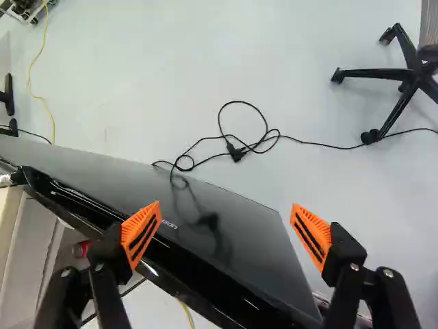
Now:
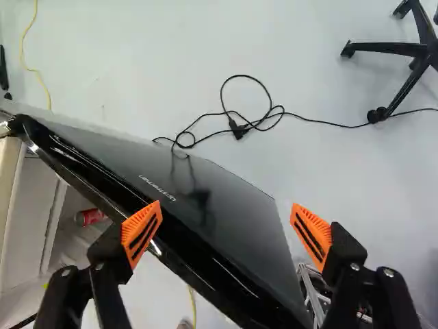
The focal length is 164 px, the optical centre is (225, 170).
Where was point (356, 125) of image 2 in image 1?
[352, 147]
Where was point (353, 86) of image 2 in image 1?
[345, 110]
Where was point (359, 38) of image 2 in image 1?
[348, 65]
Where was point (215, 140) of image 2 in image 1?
[214, 163]
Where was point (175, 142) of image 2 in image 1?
[174, 165]
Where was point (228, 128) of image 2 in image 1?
[226, 151]
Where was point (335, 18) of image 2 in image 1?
[324, 48]
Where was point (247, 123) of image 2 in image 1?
[244, 146]
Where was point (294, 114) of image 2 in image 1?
[290, 136]
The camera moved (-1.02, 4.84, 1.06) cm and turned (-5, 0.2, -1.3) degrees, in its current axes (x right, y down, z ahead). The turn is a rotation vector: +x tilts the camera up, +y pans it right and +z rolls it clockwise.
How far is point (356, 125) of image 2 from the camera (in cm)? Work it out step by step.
Match in image 1: (352, 147)
Lens distortion: small
With the camera's turn undone = (352, 147) rotated by (5, -0.2, 1.3) degrees = (354, 135)
Disparity in y = 135 - 125 = 10 px
Pixels from centre = 135 - 170 = -35 px
Depth = (focal length * move down - pixels from centre * move ahead) / disparity = (164 * 4.84 - (-35) * 1.06) / 10 = (793.76 - (-37.1)) / 10 = 830.86 / 10 = 83.1 cm
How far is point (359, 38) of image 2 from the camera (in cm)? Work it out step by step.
Match in image 1: (348, 65)
Lens distortion: too large to triangulate
Depth by eye ~ 83.6 cm
